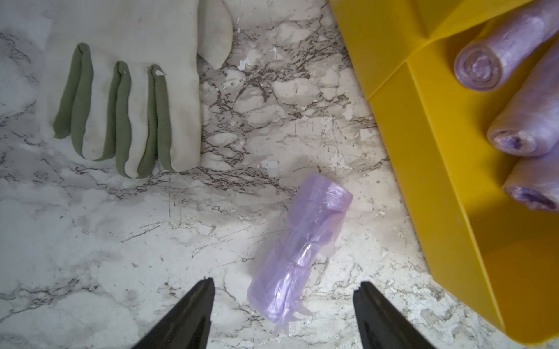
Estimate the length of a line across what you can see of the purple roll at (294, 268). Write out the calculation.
Real size ~ 10.6 cm
Edge pixels: (268, 319), (337, 184)
Apparent size = sqrt((337 - 268)**2 + (319 - 184)**2) = 152 px
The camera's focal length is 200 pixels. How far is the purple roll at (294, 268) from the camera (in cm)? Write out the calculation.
Depth = focal length * real size / apparent size = 200 * 10.6 / 152 = 13.9 cm
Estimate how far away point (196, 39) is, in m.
0.161
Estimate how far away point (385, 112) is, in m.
0.145
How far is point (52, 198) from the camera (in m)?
0.182
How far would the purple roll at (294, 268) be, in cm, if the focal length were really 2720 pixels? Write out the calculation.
Depth = focal length * real size / apparent size = 2720 * 10.6 / 152 = 189.7 cm
